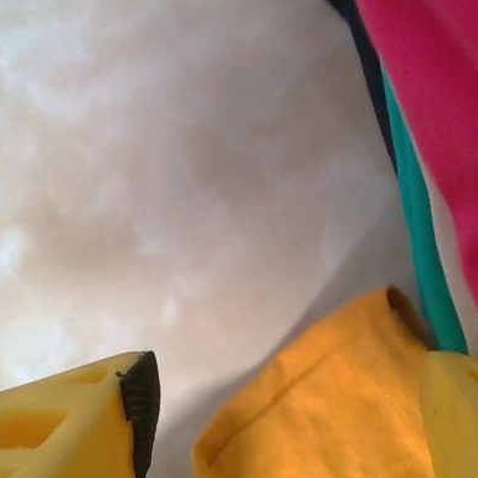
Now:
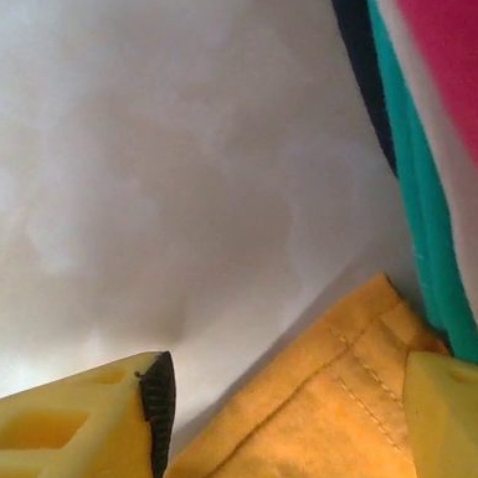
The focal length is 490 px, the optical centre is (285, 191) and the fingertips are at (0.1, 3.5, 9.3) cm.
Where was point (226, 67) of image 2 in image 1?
[286, 111]
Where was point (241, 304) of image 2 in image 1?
[282, 284]
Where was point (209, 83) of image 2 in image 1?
[272, 122]
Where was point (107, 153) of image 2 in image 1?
[196, 168]
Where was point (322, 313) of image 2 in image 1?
[340, 303]
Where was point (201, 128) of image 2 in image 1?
[264, 153]
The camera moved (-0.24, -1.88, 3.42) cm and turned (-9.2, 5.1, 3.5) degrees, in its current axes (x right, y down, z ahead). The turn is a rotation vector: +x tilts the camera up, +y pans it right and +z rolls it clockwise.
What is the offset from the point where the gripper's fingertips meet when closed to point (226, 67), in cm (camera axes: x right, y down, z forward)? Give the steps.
Match in image 1: (286, 111)
Lens distortion: small
With the camera's turn undone = (286, 111) rotated by (9.2, -5.1, -3.5) degrees = (234, 28)
Shift in y = 28 − 67 = -39 px
Pixels from centre = 28 − 191 = -163 px
Depth = (focal length × move down − pixels from centre × move ahead) / shift = (490 × (-1.88) − (-163) × 3.42) / (-39) = (-921.2 − (-557.46)) / (-39) = -363.74 / (-39) = 9.3 cm
Right of the camera = (x − centre x) × depth / focal length = (226 − 285) × 9.3 / 490 = -1.1 cm
Down from the camera = (y − centre y) × depth / focal length = (67 − 191) × 9.3 / 490 = -2.4 cm
From the fingertips = (right, down, depth) − fingertips = (-1.1, -2.4, 9.3) − (0.1, 3.5, 9.3) = (-1.2, -5.9, 0.0) cm
Between the fingers? no
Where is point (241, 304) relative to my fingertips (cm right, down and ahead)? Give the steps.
Match in image 1: (282, 284)
Lens distortion: small
With the camera's turn undone = (282, 284) rotated by (9.2, -5.1, -3.5) degrees = (242, 206)
Shift in y = 206 − 304 = -98 px
Pixels from centre = 206 − 191 = 15 px
Depth = (focal length × move down − pixels from centre × move ahead) / shift = (490 × (-1.88) − 15 × 3.42) / (-98) = (-921.2 − 51.3) / (-98) = -972.5 / (-98) = 9.9 cm
Right of the camera = (x − centre x) × depth / focal length = (241 − 285) × 9.9 / 490 = -0.9 cm
Down from the camera = (y − centre y) × depth / focal length = (304 − 191) × 9.9 / 490 = 2.3 cm
From the fingertips = (right, down, depth) − fingertips = (-0.9, 2.3, 9.9) − (0.1, 3.5, 9.3) = (-1.0, -1.2, 0.6) cm
Between the fingers? maybe
